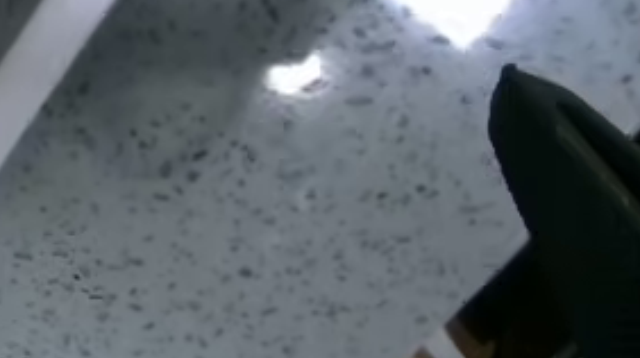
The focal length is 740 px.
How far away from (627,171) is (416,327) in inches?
5.20

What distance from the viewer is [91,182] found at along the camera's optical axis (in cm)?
18.8

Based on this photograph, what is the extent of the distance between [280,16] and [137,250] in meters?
0.075

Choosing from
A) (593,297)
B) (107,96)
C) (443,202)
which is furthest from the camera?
(443,202)

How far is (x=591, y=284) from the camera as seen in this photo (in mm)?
106

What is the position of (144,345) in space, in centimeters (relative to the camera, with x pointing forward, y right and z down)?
(21.3, -5.2, 4.9)

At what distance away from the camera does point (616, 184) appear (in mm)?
102

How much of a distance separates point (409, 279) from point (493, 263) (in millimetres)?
24

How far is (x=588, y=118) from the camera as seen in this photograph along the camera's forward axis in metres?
0.110

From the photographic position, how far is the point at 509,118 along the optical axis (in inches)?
4.76

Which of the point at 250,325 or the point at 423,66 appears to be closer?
the point at 423,66

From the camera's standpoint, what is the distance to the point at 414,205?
211mm

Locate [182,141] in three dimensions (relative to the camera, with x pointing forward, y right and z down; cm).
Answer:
(18.8, -3.6, -1.0)

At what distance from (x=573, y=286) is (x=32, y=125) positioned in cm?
12.9

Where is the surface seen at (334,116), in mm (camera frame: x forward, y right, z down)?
(195, 3, -16)

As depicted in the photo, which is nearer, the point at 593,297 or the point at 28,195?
the point at 593,297

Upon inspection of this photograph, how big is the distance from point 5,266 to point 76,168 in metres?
0.036

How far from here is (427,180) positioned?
0.683 ft

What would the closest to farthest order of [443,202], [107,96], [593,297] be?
[593,297]
[107,96]
[443,202]

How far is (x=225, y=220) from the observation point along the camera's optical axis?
0.201 m

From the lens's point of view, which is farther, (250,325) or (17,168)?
(250,325)

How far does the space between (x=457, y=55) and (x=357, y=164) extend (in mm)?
37

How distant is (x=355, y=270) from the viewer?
21.6cm
